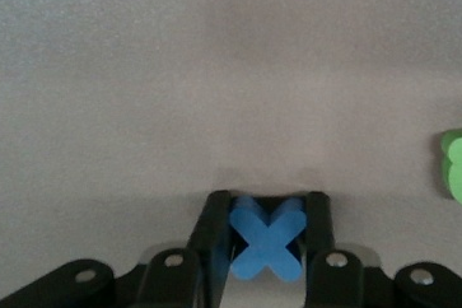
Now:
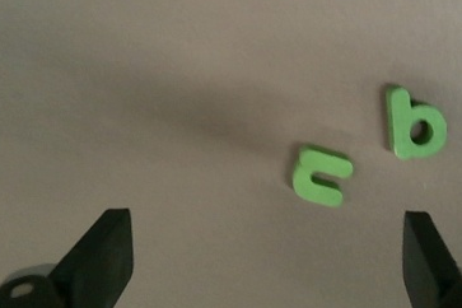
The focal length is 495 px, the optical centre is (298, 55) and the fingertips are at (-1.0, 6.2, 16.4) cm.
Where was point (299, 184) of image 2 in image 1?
[459, 190]
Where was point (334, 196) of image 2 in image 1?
out of view
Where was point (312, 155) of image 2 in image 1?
out of view
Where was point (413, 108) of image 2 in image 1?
out of view
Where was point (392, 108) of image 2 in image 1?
out of view
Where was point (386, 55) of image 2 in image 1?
out of view
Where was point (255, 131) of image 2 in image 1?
[372, 143]
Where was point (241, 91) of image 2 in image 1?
[331, 95]
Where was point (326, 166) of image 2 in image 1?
out of view
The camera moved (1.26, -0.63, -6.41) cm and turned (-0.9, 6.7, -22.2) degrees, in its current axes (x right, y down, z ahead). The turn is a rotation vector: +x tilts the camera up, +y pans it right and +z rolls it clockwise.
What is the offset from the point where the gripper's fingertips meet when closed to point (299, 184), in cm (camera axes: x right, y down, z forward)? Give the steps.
In image 1: (459, 190)
Lens distortion: small
Without the rotation = (459, 190) rotated by (0.9, -6.7, 22.2) degrees = (339, 217)
Parallax in x = 339 − 299 = 40 px
Pixels from centre = 339 − 298 = 41 px
Depth = (focal length × move right − pixels from centre × move ahead) / parallax = (495 × 1.26 − 41 × (-6.41)) / 40 = (623.7 − (-262.81)) / 40 = 886.51 / 40 = 22.2 cm
Right of the camera = (x − centre x) × depth / focal length = (299 − 298) × 22.2 / 495 = 0.0 cm
Down from the camera = (y − centre y) × depth / focal length = (184 − 55) × 22.2 / 495 = 5.8 cm
From the fingertips = (right, down, depth) − fingertips = (0.0, 5.8, 22.2) − (-1.0, 6.2, 16.4) = (1.0, -0.4, 5.8) cm
Would the fingertips close on that exact spot? no
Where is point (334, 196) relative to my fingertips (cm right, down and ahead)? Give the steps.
In image 1: out of view, so can't triangulate
Depth ≈ 21.9 cm
Right of the camera = (x − centre x) × depth / focal length = (334 − 298) × 21.9 / 495 = 1.6 cm
Down from the camera = (y − centre y) × depth / focal length = (196 − 55) × 21.9 / 495 = 6.2 cm
From the fingertips = (right, down, depth) − fingertips = (1.6, 6.2, 21.9) − (-1.0, 6.2, 16.4) = (2.6, 0.0, 5.5) cm
Would the fingertips close on that exact spot? no
